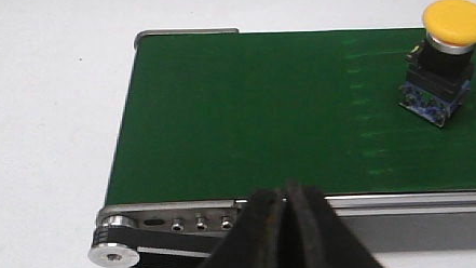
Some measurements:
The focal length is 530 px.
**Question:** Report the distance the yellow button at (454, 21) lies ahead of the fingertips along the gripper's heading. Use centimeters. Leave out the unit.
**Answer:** 20.9

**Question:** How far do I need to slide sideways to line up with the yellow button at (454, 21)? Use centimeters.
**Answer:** right by 10.4

